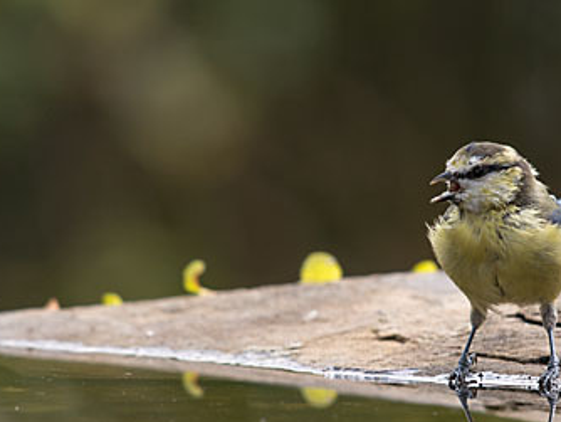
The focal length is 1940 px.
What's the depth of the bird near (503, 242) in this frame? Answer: 627 millimetres
